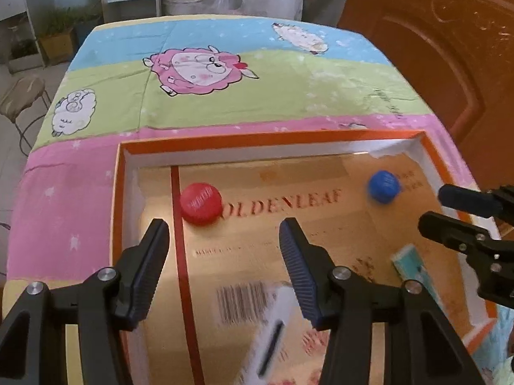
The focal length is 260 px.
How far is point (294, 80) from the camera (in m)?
0.292
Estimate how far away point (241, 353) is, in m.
0.120
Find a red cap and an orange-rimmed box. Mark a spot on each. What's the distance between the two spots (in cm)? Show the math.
Red cap: pixel (199, 200), depth ≈ 17.0 cm
Orange-rimmed box: pixel (185, 356), depth ≈ 11.7 cm
Offset in the image plane ≈ 8.9 cm
Depth offset = 17.0 - 11.7 = 5.3 cm
Straight-line distance = √(offset in the image plane² + depth offset²) = √(8.9² + 5.3²) = 10.4 cm
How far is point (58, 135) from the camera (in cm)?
20.8
